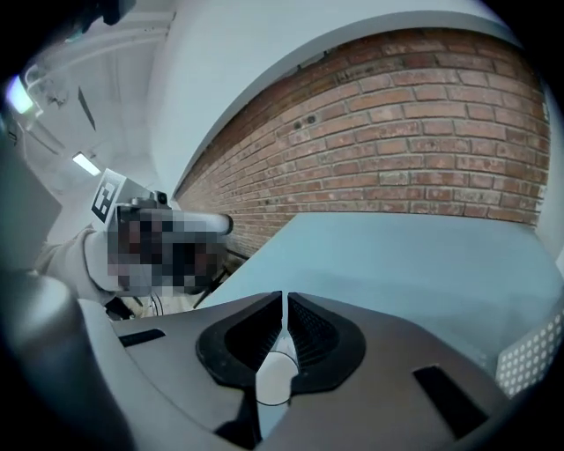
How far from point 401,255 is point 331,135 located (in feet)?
1.642

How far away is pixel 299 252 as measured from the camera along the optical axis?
0.480m

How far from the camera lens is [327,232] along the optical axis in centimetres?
52.4

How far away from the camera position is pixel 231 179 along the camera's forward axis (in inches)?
40.94

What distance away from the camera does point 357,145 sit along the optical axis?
42.2 centimetres

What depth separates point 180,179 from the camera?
1.571 metres

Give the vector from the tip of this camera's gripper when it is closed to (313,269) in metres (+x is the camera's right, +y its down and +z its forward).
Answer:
(0.103, 0.076, 0.284)

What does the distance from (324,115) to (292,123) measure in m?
0.158

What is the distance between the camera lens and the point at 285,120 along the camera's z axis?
20.56 inches

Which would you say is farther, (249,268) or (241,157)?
(241,157)

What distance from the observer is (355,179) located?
1.636ft

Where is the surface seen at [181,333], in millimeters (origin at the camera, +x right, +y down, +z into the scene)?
(-44, 47, 41)

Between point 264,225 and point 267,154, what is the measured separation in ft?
1.870

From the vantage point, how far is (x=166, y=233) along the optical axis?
115 millimetres

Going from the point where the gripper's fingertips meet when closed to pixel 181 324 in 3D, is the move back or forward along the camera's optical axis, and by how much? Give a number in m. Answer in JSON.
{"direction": "back", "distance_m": 0.060}

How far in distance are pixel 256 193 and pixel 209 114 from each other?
1.969ft

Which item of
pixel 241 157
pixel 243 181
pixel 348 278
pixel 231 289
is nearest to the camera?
pixel 348 278

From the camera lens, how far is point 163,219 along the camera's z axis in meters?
0.112

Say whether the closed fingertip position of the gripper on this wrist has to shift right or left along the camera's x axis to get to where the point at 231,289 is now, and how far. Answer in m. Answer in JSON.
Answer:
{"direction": "left", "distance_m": 0.169}

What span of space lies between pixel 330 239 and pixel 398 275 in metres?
0.260

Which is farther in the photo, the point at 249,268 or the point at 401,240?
the point at 249,268

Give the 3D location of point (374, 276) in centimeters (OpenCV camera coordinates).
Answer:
(23.8, 12.7, 29.1)

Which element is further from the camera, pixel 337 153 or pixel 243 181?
pixel 243 181

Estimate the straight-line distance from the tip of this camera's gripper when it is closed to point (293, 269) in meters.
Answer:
0.326

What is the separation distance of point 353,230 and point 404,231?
186 millimetres

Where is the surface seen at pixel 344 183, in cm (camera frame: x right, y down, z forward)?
(27.5, -19.2, 54.0)

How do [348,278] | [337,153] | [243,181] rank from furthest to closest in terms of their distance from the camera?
[243,181]
[337,153]
[348,278]
